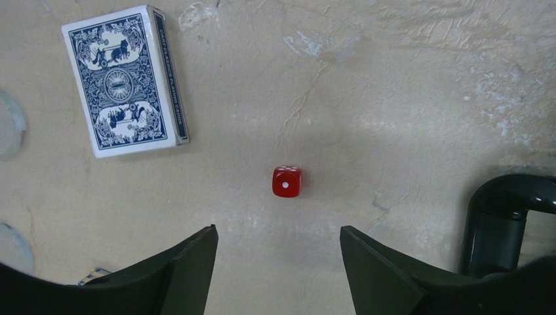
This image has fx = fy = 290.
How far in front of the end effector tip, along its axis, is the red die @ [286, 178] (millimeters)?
42 millimeters.
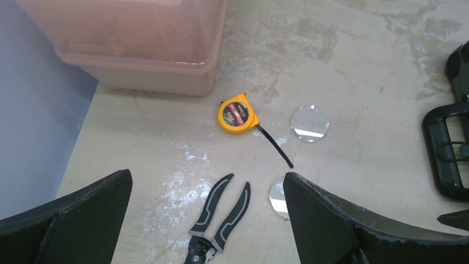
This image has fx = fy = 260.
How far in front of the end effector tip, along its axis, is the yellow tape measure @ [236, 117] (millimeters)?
205 millimeters.
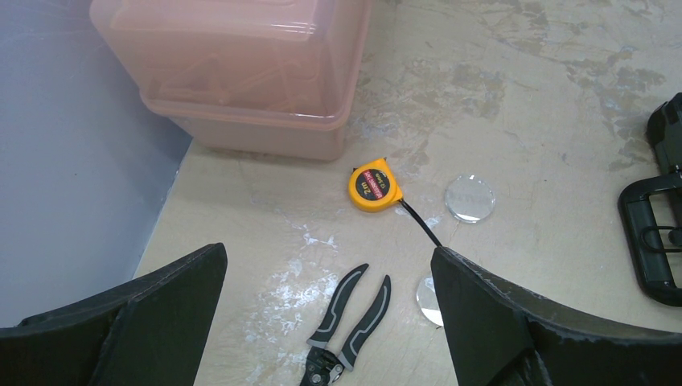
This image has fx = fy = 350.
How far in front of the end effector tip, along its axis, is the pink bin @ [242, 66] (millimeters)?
191 millimeters.
